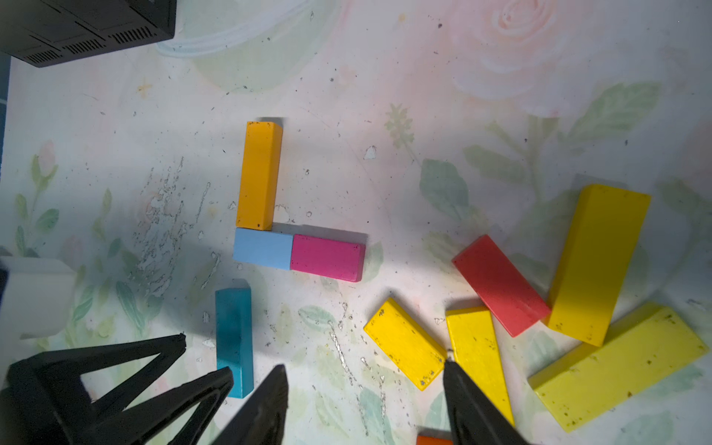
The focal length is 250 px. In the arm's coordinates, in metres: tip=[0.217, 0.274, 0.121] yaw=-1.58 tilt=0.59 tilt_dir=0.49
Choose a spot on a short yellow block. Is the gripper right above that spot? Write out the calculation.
Short yellow block: pixel (406, 343)
Going straight down, the gripper lands at: (398, 306)
Error right in the picture: about 0.006 m
Error up in the picture: about -0.025 m
Picture right, in the arm's axes = (cos(yaw), sin(yaw)) = (cos(-1.58), sin(-1.58)) = (-0.009, -1.000)
Picture up, in the arm's axes = (-sin(yaw), cos(yaw)) = (1.000, -0.009)
Move = error right * picture right + error up * picture up = 0.006 * (-0.009, -1.000) + (-0.025) * (1.000, -0.009) = (-0.025, -0.006) m
Goal = tip + move = (0.217, 0.274) + (-0.025, -0.006) = (0.192, 0.268) m
Distance to move = sqrt((-0.025)^2 + (-0.006)^2) = 0.026 m
Lined up (within 0.02 m)? 0.026 >= 0.02, so no
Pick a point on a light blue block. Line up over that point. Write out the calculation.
Light blue block: pixel (263, 247)
Going straight down, the gripper lands at: (398, 306)
Error right in the picture: about -0.118 m
Error up in the picture: about 0.040 m
Picture right, in the arm's axes = (cos(yaw), sin(yaw)) = (cos(-1.58), sin(-1.58)) = (-0.009, -1.000)
Picture up, in the arm's axes = (-sin(yaw), cos(yaw)) = (1.000, -0.009)
Move = error right * picture right + error up * picture up = -0.118 * (-0.009, -1.000) + 0.040 * (1.000, -0.009) = (0.041, 0.118) m
Goal = tip + move = (0.217, 0.274) + (0.041, 0.118) = (0.258, 0.392) m
Distance to move = sqrt(0.041^2 + 0.118^2) = 0.125 m
Lined up to begin with (within 0.02 m)? 0.125 >= 0.02, so no
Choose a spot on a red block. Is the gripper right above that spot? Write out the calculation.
Red block: pixel (513, 300)
Going straight down, the gripper lands at: (398, 306)
Error right in the picture: about 0.076 m
Error up in the picture: about 0.010 m
Picture right, in the arm's axes = (cos(yaw), sin(yaw)) = (cos(-1.58), sin(-1.58)) = (-0.009, -1.000)
Picture up, in the arm's axes = (-sin(yaw), cos(yaw)) = (1.000, -0.009)
Move = error right * picture right + error up * picture up = 0.076 * (-0.009, -1.000) + 0.010 * (1.000, -0.009) = (0.009, -0.076) m
Goal = tip + move = (0.217, 0.274) + (0.009, -0.076) = (0.226, 0.198) m
Distance to move = sqrt(0.009^2 + (-0.076)^2) = 0.077 m
Lined up (within 0.02 m)? 0.077 >= 0.02, so no
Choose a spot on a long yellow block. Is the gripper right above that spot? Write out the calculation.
Long yellow block: pixel (651, 345)
Going straight down, the gripper lands at: (398, 306)
Error right in the picture: about 0.147 m
Error up in the picture: about -0.010 m
Picture right, in the arm's axes = (cos(yaw), sin(yaw)) = (cos(-1.58), sin(-1.58)) = (-0.009, -1.000)
Picture up, in the arm's axes = (-sin(yaw), cos(yaw)) = (1.000, -0.009)
Move = error right * picture right + error up * picture up = 0.147 * (-0.009, -1.000) + (-0.010) * (1.000, -0.009) = (-0.011, -0.147) m
Goal = tip + move = (0.217, 0.274) + (-0.011, -0.147) = (0.206, 0.127) m
Distance to move = sqrt((-0.011)^2 + (-0.147)^2) = 0.147 m
Lined up (within 0.02 m)? 0.147 >= 0.02, so no
